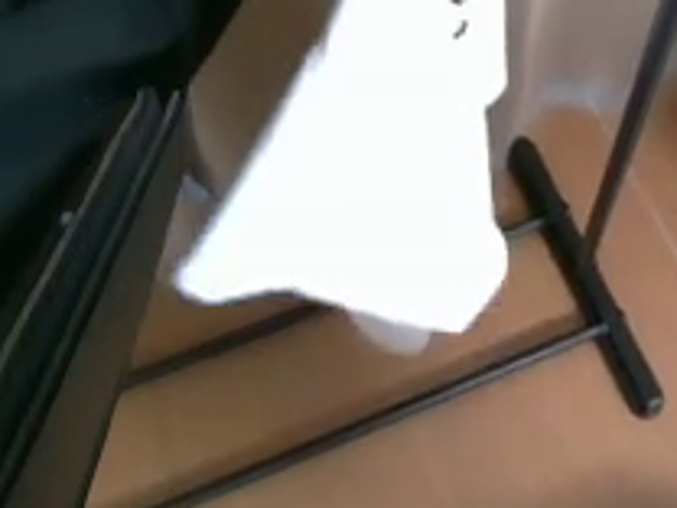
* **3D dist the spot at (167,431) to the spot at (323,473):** 0.6 feet
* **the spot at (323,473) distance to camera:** 4.2 feet
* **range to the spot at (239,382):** 4.4 feet
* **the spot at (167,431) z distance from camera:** 4.4 feet
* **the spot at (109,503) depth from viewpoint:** 4.3 feet
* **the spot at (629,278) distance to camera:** 4.5 feet
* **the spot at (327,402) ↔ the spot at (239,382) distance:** 0.4 feet
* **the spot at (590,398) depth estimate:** 4.2 feet
